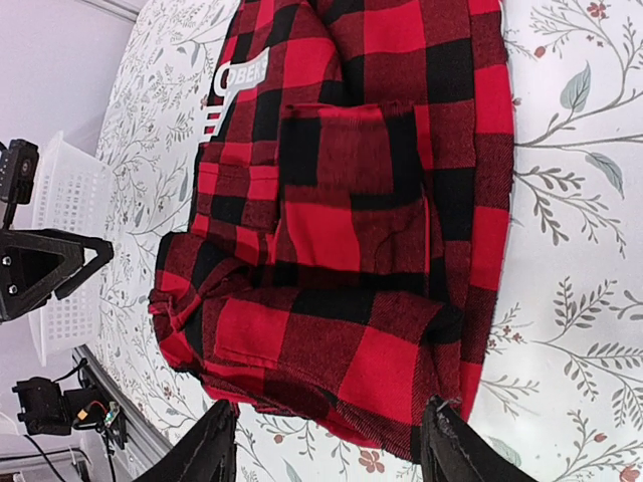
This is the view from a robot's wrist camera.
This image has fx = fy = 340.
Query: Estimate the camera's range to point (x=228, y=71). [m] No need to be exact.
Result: 0.28m.
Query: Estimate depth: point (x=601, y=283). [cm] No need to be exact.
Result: 12cm.
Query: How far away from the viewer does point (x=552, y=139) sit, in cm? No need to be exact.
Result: 14cm.
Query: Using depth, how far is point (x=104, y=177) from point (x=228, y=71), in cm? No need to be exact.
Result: 30cm.
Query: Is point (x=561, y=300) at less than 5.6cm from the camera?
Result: No.
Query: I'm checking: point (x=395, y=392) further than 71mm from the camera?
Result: Yes.
